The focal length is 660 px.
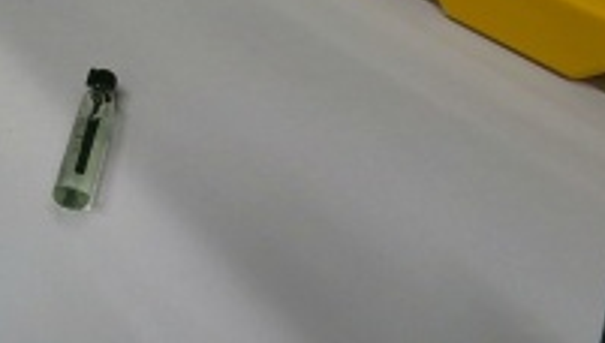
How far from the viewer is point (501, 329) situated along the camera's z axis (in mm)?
154

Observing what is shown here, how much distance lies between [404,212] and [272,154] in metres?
0.041

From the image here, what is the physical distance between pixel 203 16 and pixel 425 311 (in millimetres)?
138

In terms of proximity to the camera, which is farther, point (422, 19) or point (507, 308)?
point (422, 19)

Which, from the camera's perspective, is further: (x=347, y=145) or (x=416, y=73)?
(x=416, y=73)

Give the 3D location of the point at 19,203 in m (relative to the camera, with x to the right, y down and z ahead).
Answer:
(-0.081, 0.009, 0.178)

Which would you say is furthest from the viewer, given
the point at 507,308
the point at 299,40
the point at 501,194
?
the point at 299,40

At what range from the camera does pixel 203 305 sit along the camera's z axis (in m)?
0.156

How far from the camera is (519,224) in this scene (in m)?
0.175

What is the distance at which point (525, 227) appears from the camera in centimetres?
17.5

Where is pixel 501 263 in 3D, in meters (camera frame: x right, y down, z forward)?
(0.048, 0.023, 0.167)

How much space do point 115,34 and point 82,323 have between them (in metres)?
0.119

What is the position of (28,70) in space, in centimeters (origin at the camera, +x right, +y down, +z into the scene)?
(-9.5, -3.5, 21.9)

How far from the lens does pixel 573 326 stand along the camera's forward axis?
155mm

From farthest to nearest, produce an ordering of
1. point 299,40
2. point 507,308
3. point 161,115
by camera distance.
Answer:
point 299,40 > point 161,115 > point 507,308

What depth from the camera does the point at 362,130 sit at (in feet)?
0.653

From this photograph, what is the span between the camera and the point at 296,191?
0.597 feet

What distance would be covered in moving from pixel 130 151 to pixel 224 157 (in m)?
0.028

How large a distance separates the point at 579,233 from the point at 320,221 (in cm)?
6.5

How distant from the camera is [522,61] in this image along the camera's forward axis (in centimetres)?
22.1

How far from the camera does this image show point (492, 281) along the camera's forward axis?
6.41 inches

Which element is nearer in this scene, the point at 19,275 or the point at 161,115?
the point at 19,275

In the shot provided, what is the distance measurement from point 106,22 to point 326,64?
83 mm
